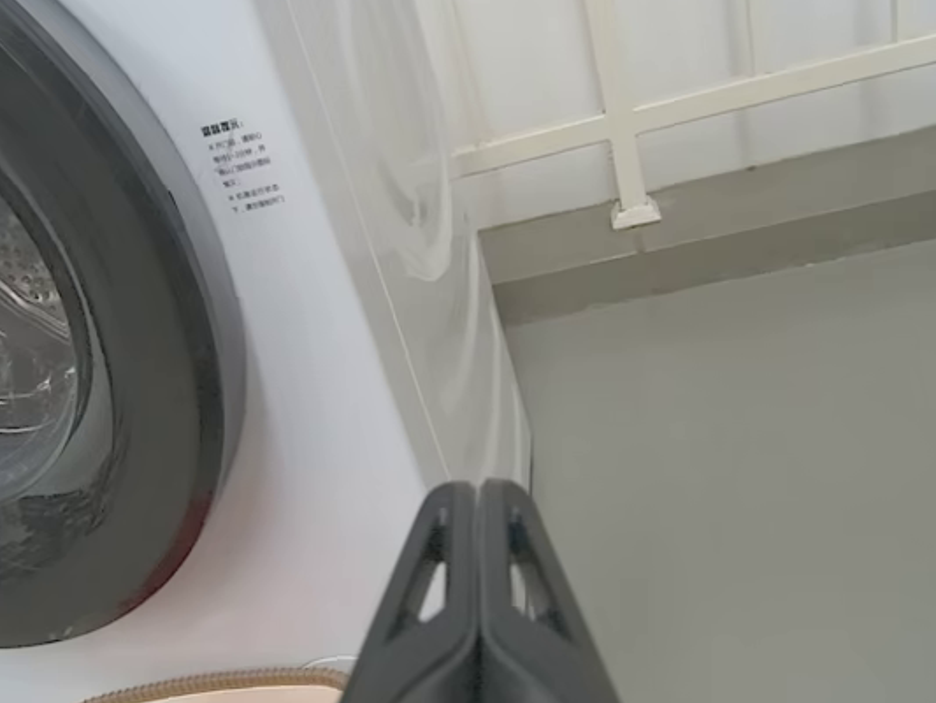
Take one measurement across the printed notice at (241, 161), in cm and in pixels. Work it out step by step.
Actual span ≈ 4.8 cm
Edge pixels: (227, 118), (258, 211)
Span in the image = √((258 − 227)² + (211 − 118)²) = 98 px
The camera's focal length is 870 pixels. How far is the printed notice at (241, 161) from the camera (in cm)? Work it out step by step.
Depth = focal length × actual span / span in the image = 870 × 4.8 / 98 = 42.6 cm
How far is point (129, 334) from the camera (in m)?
0.449
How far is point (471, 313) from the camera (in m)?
0.732
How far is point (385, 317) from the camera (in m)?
0.505
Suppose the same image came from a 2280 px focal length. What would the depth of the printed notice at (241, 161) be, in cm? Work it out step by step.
Depth = focal length × actual span / span in the image = 2280 × 4.8 / 98 = 111.7 cm
